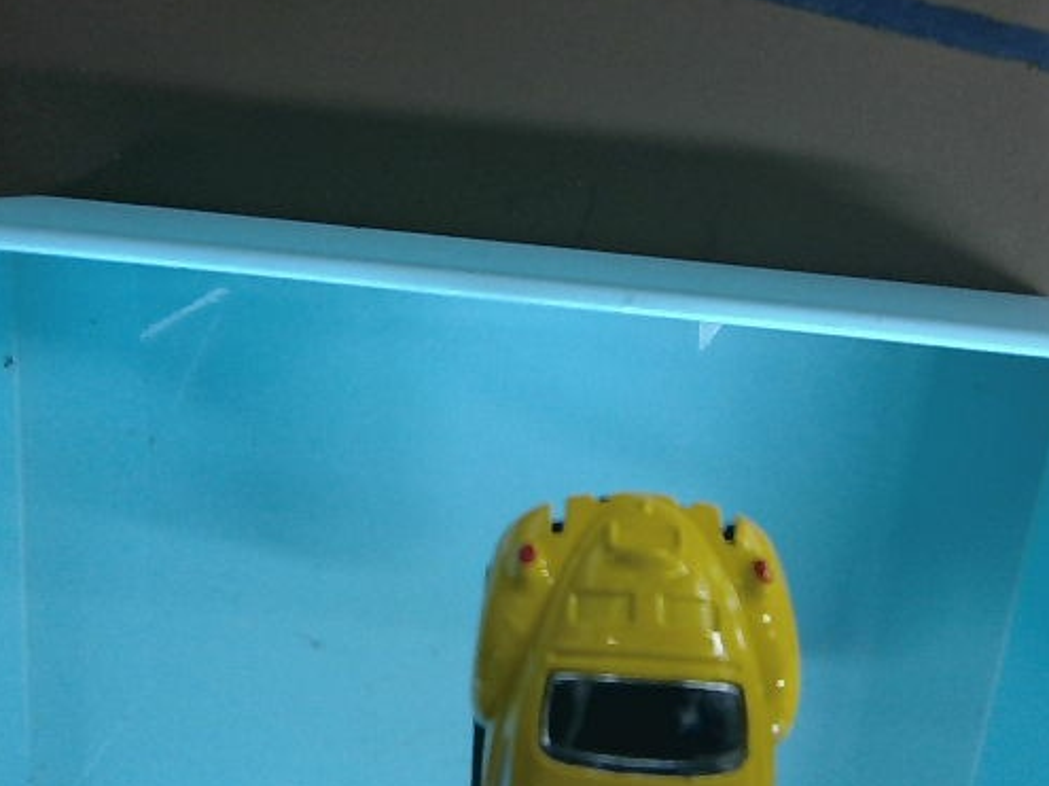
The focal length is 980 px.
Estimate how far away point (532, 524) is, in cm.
14.6
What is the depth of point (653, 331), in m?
0.275
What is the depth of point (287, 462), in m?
0.290
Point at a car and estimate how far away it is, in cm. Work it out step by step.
Pixel: (636, 672)
Edge pixels: (475, 670), (799, 670)
Apparent size = 799 − 475 = 324 px
Real size ≈ 4.6 cm
Depth = focal length × real size ÷ apparent size = 980 × 4.6 ÷ 324 = 13.9 cm
